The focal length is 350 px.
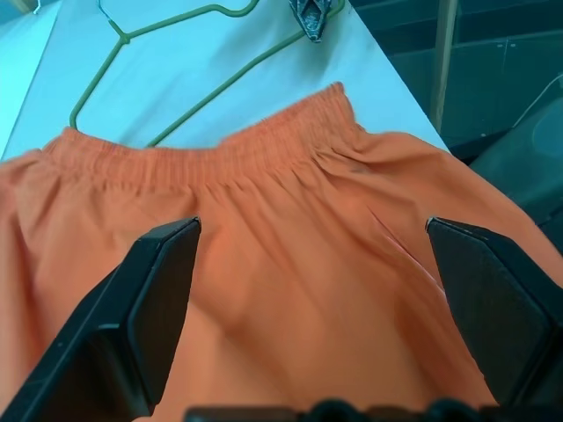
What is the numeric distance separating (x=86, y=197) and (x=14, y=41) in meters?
0.51

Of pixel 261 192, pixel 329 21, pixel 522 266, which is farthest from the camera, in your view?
pixel 329 21

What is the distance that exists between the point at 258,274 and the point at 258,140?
9.1 cm

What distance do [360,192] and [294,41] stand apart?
0.20m

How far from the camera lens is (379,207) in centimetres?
17.4

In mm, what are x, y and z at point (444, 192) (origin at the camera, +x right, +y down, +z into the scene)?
(78, -9, 165)

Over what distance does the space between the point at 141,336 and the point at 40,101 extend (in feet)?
1.50

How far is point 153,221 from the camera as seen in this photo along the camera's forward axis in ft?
0.69

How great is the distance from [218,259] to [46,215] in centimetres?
13.2

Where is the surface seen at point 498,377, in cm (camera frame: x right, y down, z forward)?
(4.6, 3.6, 7.3)

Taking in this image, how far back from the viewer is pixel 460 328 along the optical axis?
8.8cm

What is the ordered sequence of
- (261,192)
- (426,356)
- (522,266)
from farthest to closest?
(261,192) > (426,356) > (522,266)

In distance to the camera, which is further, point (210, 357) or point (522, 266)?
point (210, 357)

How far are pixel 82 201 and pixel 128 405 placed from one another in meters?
0.19

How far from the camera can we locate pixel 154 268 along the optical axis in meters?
0.07

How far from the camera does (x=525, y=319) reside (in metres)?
0.07

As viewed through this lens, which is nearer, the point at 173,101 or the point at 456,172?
the point at 456,172

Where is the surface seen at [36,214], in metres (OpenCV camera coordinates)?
(-0.161, 0.002, 0.228)

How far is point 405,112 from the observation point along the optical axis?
0.24 meters

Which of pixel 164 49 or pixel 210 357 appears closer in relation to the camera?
pixel 210 357

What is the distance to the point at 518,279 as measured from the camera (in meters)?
0.07

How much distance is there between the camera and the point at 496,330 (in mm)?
73

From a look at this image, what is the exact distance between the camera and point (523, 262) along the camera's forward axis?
7.2 cm
